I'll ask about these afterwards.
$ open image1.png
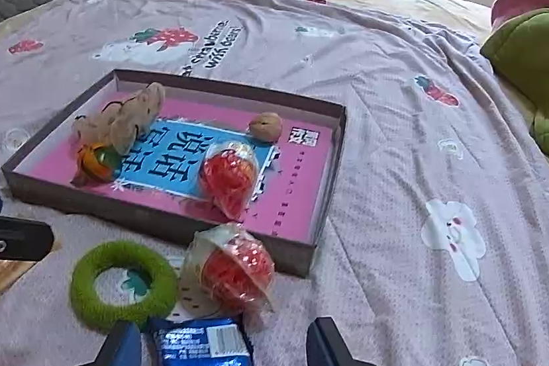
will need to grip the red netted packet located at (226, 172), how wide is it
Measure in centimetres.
4.6 centimetres
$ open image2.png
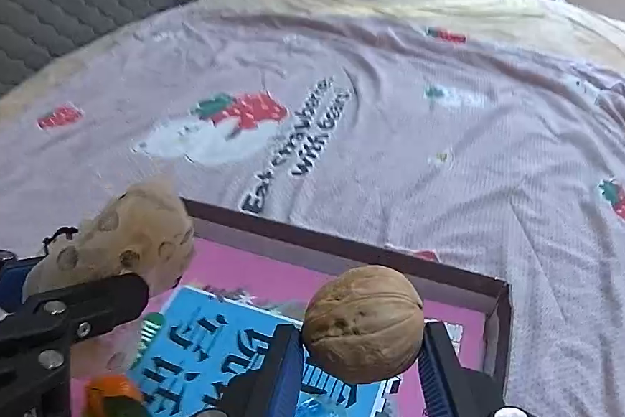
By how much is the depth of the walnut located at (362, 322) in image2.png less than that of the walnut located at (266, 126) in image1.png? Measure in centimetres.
30.3 centimetres
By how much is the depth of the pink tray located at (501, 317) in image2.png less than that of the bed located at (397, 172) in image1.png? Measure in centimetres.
11.1 centimetres
